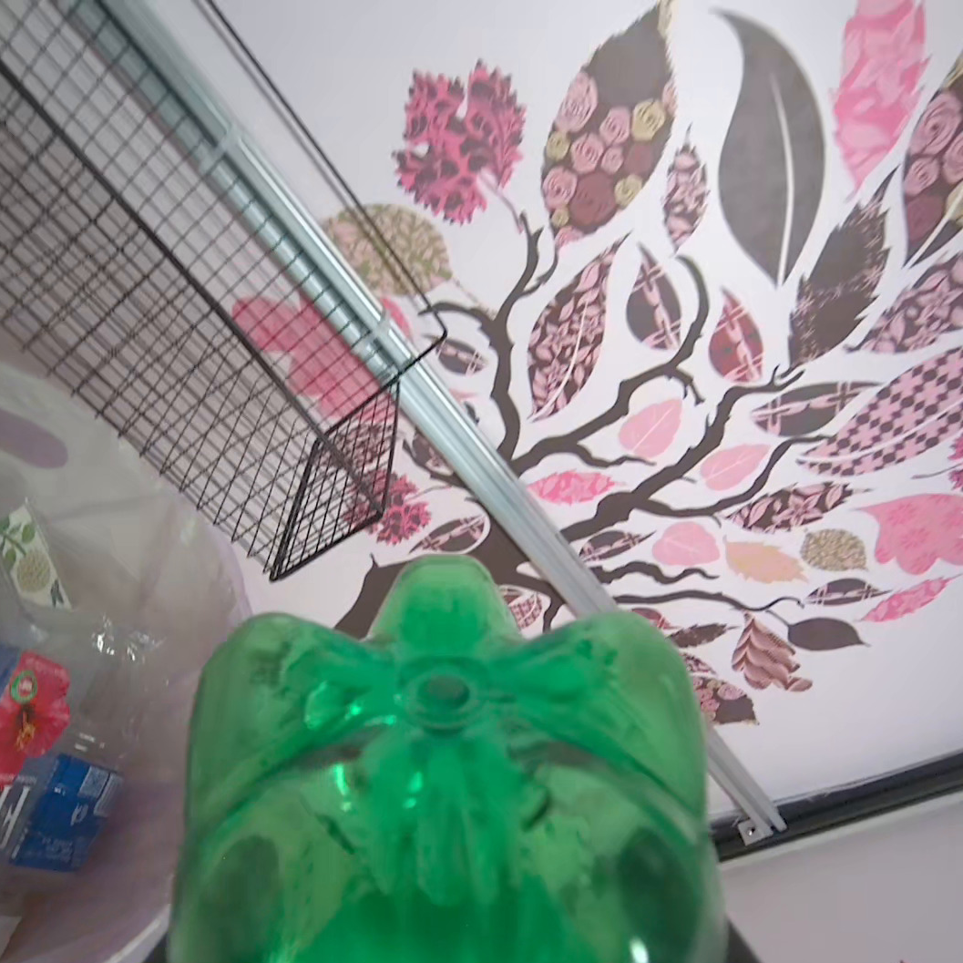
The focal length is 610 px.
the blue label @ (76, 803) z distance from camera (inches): 11.6
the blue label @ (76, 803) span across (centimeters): 3.3
